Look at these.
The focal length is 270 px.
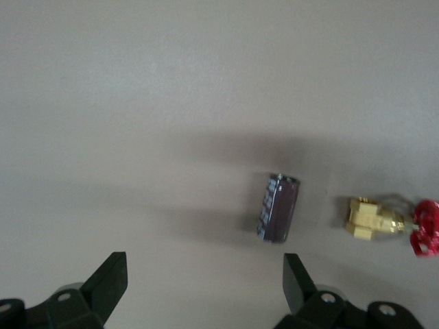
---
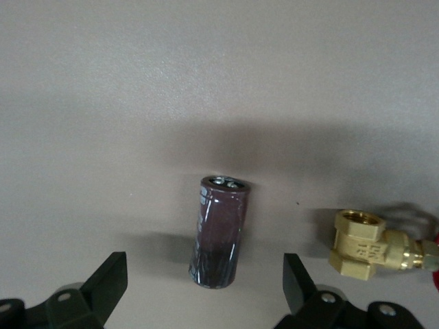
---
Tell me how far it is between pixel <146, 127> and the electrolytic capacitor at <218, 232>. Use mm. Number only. 80
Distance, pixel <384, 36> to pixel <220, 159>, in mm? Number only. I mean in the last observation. 118
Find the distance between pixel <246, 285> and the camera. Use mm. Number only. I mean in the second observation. 186
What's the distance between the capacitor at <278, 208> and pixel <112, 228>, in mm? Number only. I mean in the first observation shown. 180
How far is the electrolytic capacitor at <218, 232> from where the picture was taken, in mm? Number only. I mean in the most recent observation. 153
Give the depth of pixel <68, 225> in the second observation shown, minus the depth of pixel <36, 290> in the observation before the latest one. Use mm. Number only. -123
